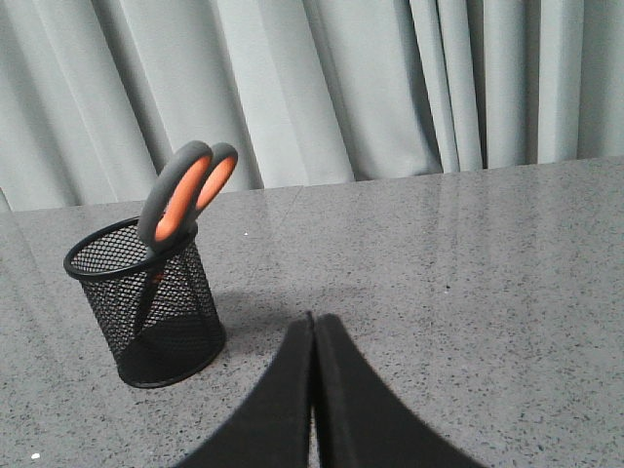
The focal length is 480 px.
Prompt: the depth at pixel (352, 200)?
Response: approx. 572 millimeters

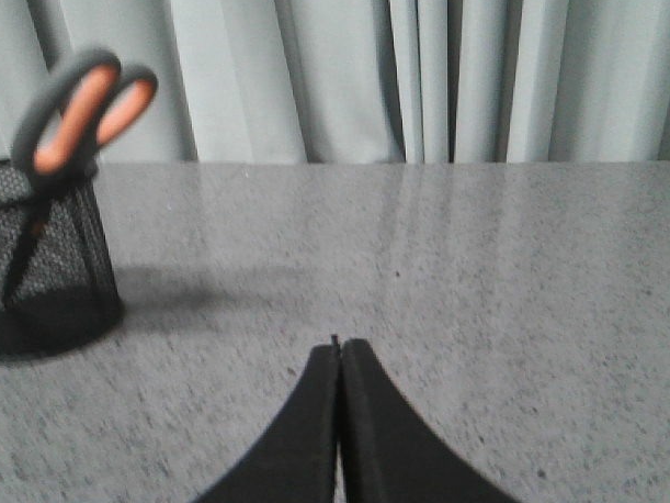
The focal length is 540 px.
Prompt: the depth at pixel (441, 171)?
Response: approx. 556 millimeters

